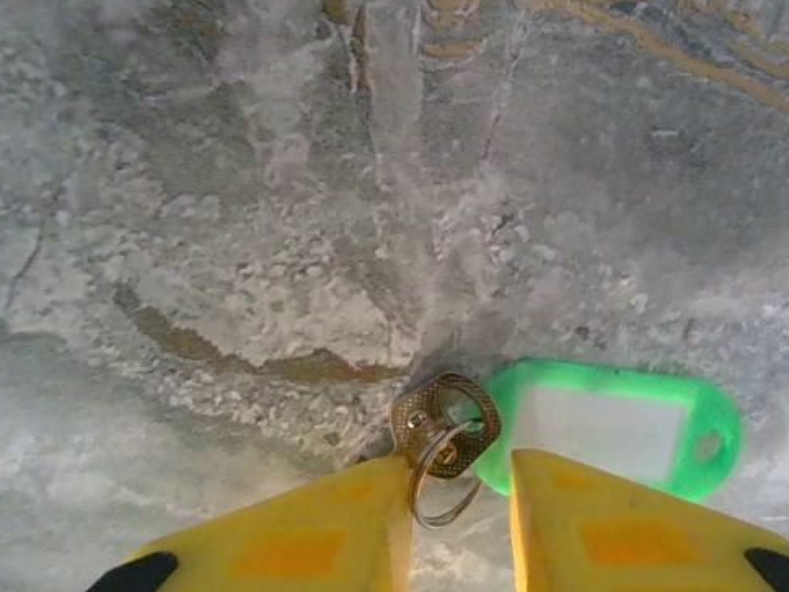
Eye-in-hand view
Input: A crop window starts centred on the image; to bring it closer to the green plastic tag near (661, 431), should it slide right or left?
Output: right
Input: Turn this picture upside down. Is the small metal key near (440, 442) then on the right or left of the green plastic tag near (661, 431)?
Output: right
